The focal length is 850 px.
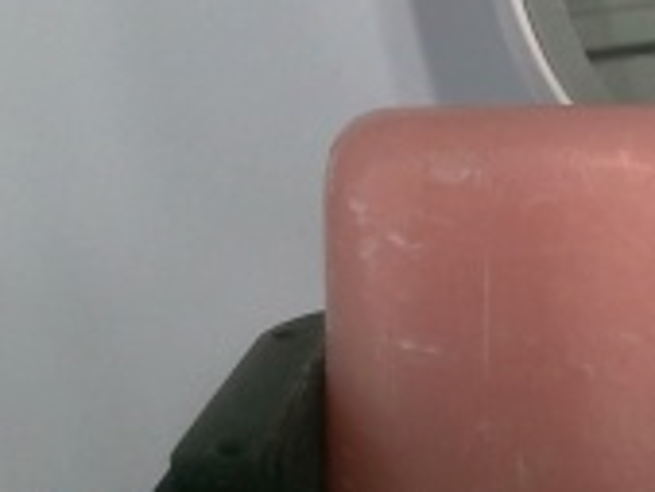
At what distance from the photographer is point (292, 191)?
0.19m

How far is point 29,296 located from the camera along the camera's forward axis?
20.1 cm

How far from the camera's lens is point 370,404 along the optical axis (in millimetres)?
80

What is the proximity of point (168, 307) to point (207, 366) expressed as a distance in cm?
1.5

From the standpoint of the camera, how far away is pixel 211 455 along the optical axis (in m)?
0.07

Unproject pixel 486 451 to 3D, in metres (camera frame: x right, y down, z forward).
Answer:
(0.015, 0.019, 0.076)

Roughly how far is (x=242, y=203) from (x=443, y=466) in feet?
0.40

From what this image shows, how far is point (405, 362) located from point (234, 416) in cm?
1.6

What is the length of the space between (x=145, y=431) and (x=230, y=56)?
84mm

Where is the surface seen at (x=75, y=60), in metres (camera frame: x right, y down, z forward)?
(-0.054, -0.040, 0.207)

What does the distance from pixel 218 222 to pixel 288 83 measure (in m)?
0.03

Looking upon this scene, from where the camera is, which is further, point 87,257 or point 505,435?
point 87,257

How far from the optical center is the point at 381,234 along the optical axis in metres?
0.08

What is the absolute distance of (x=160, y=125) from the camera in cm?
20.0

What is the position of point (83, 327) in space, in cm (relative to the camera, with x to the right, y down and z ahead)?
(-5.1, 1.8, 19.7)

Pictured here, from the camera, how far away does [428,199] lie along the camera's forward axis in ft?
0.26

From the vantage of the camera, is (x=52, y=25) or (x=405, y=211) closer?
(x=405, y=211)

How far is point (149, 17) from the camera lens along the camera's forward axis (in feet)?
0.67

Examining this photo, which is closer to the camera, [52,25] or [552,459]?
[552,459]

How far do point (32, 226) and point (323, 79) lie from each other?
7.1 centimetres

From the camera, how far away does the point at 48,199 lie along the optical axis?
0.20 meters
